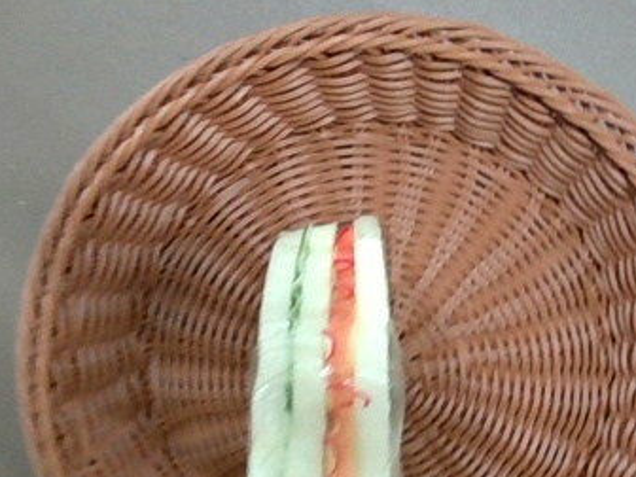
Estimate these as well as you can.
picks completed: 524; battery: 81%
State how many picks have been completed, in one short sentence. 524 picks have been completed.
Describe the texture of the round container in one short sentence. It has a woven wicker texture with a braided rim.
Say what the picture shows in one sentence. The picture shows a sandwich with white bread and red and green fillings lying in a round reddish-brown wicker basket on a grey surface.
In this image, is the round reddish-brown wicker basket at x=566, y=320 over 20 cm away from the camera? yes
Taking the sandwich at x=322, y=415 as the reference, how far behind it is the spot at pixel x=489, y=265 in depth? ~7 cm
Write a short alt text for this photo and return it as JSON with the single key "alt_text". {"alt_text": "A layered sandwich with white bread and red and green fillings in a round brown wicker basket on a grey surface."}
